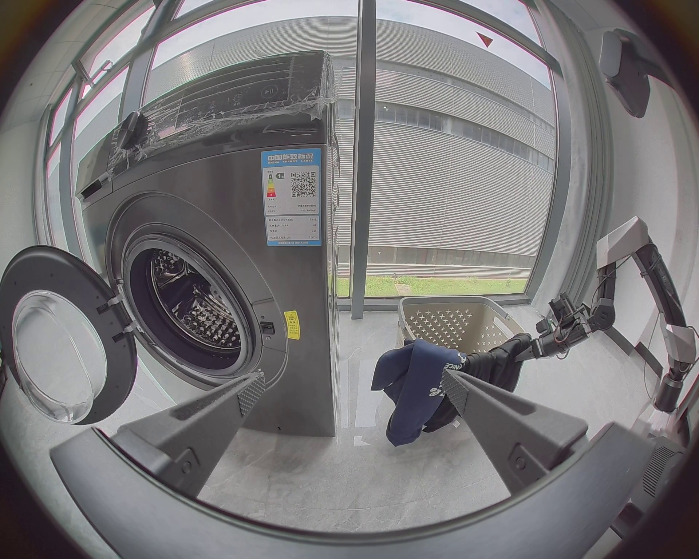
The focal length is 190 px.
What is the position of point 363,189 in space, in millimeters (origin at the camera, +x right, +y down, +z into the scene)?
(63, -387, 767)

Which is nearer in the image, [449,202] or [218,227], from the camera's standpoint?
[218,227]

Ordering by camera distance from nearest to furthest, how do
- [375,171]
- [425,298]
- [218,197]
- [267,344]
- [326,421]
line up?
[218,197]
[267,344]
[326,421]
[425,298]
[375,171]

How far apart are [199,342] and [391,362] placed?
0.49 meters

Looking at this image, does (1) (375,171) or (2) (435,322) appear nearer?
(2) (435,322)

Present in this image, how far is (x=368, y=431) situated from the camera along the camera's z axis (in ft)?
1.67

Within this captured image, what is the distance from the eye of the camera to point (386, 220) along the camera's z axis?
972 mm

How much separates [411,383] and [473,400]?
38.2 cm

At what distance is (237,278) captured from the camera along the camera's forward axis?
0.809 feet

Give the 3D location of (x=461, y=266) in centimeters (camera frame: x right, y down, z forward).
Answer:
(73.8, -8.5, 112.8)

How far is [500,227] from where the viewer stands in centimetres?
100.1

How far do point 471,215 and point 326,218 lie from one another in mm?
1101

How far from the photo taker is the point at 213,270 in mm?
239

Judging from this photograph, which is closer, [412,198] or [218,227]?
[218,227]

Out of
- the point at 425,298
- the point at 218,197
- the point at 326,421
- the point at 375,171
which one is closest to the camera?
the point at 218,197

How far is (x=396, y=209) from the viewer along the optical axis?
37.26 inches

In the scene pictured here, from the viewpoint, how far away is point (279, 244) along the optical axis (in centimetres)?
21.8

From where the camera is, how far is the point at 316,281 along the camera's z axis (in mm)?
241

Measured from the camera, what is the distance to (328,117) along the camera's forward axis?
0.16 metres

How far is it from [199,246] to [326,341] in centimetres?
23.8

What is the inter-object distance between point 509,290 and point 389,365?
146.1 cm

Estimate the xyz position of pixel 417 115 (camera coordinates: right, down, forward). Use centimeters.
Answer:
(33.3, -80.3, 71.2)

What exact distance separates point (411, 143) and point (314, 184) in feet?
2.93
